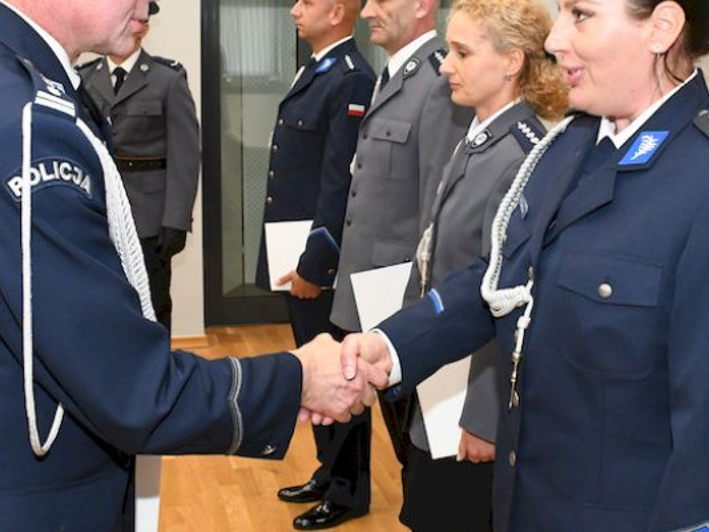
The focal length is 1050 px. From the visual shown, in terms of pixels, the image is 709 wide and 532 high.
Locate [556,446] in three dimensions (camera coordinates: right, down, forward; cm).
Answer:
(30, 27, 155)

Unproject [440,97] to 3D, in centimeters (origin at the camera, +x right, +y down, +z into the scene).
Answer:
(26, -50, 306)

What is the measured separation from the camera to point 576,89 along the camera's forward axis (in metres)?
1.62

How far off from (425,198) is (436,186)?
7 cm

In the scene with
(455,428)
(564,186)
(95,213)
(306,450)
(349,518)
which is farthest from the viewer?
(306,450)

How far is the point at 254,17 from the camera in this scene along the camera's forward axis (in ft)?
19.2

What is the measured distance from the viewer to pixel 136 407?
4.57 feet

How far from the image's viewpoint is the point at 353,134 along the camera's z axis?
3.65 metres

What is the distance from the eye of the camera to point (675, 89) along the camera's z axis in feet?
5.14

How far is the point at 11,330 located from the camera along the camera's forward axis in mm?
1342

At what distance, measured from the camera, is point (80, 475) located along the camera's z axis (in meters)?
1.47

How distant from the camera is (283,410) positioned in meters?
1.63

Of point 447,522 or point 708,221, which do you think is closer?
point 708,221

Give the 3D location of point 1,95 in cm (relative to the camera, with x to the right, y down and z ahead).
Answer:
(-44, -22, 133)

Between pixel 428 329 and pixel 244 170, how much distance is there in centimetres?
410

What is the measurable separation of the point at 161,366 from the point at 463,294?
750 millimetres

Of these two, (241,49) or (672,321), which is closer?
(672,321)

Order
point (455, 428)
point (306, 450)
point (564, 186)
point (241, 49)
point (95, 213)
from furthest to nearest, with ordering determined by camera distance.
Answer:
point (241, 49)
point (306, 450)
point (455, 428)
point (564, 186)
point (95, 213)

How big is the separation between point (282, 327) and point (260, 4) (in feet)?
6.02

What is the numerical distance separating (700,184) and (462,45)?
1224 mm

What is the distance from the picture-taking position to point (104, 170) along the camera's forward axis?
1395 millimetres

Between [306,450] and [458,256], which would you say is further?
[306,450]

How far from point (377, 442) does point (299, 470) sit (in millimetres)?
499
